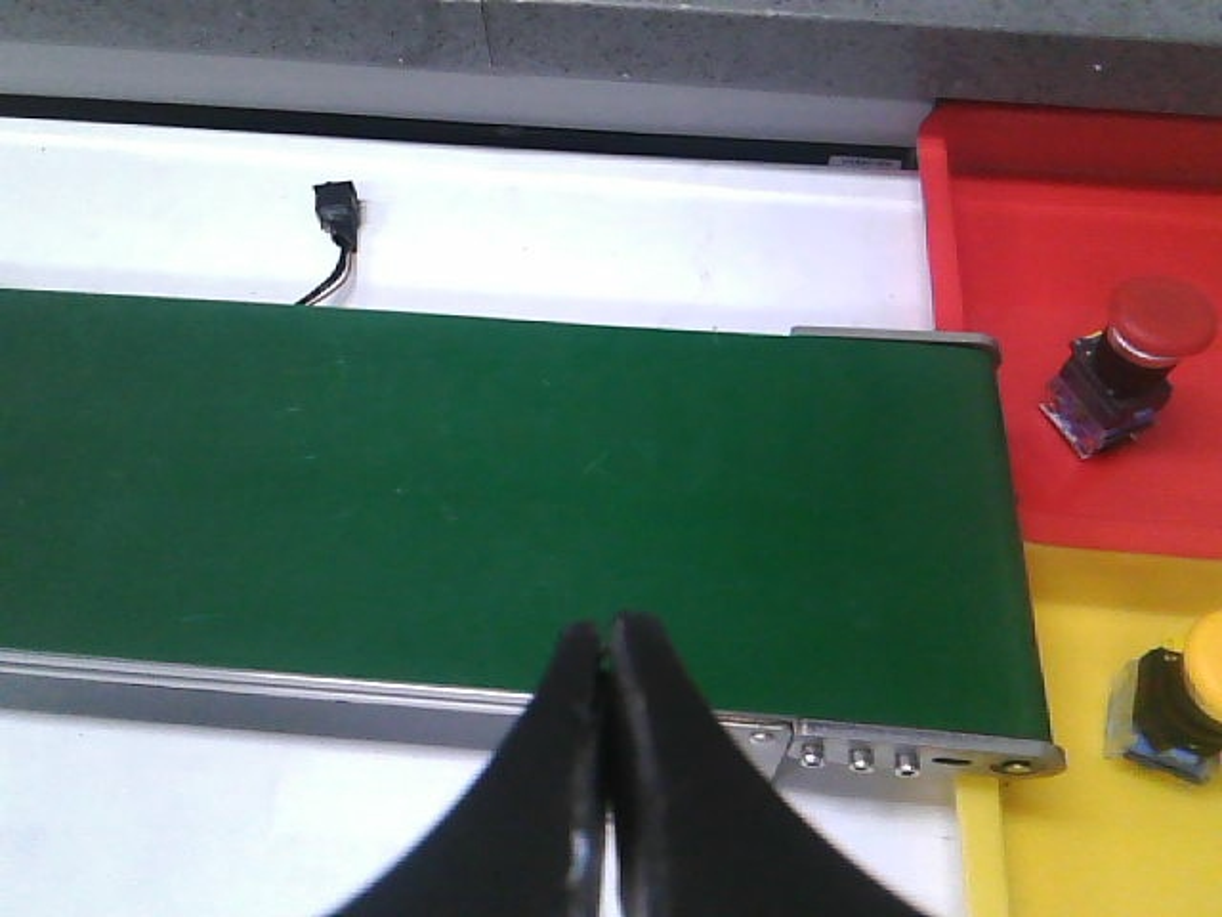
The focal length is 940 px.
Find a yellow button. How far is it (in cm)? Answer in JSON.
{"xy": [1203, 648], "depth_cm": 28.8}
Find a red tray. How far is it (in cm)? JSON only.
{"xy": [1054, 205], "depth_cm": 48.8}
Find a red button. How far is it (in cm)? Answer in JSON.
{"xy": [1165, 316], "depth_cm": 35.2}
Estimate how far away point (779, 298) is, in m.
0.460
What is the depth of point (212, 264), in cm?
48.0
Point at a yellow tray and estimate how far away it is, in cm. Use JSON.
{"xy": [1110, 839], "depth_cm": 32.6}
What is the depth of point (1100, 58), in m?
0.426
